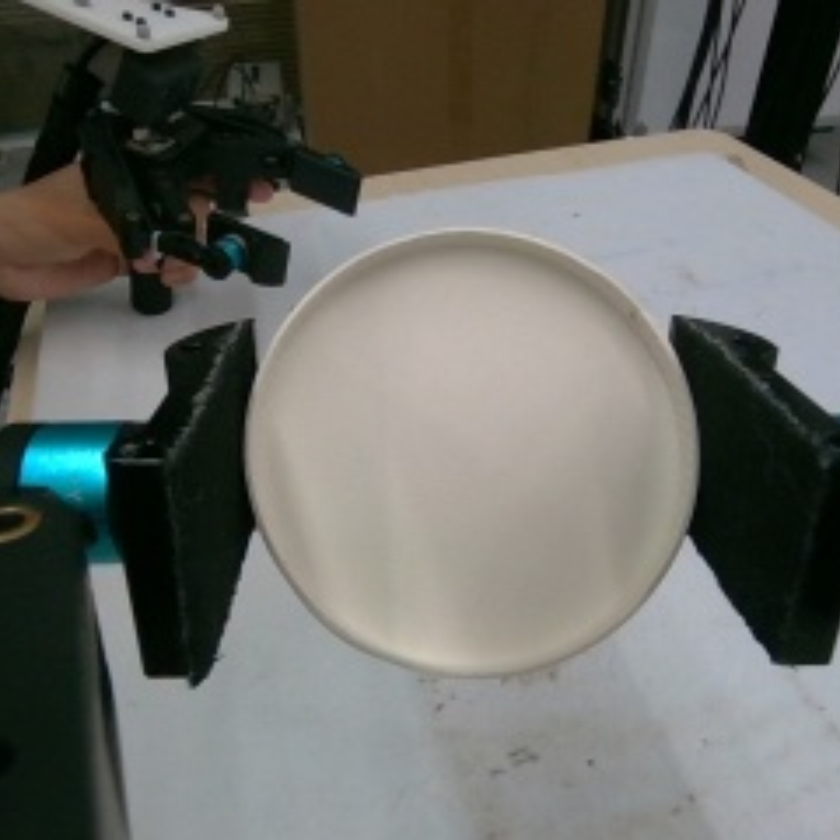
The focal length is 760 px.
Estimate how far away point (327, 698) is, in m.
0.256
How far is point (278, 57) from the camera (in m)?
2.263
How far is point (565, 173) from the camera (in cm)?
61.6
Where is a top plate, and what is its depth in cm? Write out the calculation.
Position in the image: (470, 421)
Edges: (246, 453), (694, 453)
Size in the image = 694 − 246 = 448 px
Real size ≈ 5.3 cm
Depth = focal length × real size / size in the image = 760 × 5.3 / 448 = 9.0 cm
